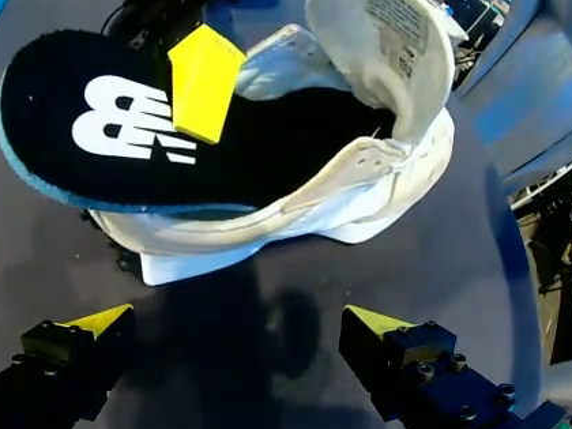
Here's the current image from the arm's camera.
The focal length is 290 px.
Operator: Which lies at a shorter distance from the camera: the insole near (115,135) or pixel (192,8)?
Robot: The insole near (115,135).
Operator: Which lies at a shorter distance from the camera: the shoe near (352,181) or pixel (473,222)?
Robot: The shoe near (352,181).
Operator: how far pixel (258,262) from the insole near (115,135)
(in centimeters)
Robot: About 14.7 cm.
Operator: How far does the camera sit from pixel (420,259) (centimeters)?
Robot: About 23.6 cm.
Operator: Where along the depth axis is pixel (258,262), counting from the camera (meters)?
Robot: About 0.202 m.
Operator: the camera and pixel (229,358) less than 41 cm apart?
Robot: Yep.
